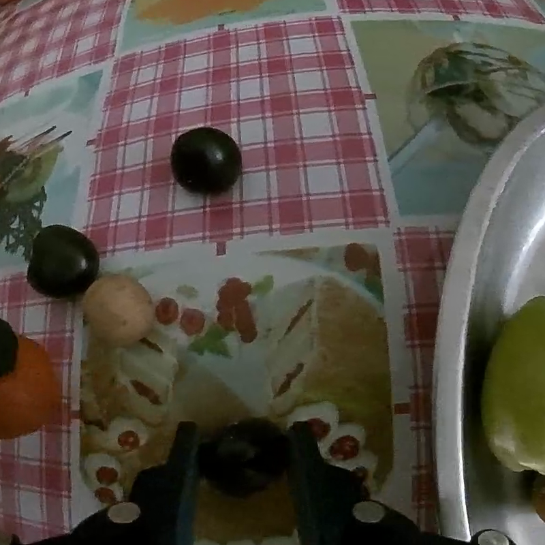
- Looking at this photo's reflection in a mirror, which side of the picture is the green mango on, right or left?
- Left
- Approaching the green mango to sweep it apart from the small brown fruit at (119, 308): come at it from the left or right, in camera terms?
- Left
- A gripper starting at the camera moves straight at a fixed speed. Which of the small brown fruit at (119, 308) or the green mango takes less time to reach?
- The green mango
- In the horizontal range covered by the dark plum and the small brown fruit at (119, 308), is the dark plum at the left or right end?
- Right
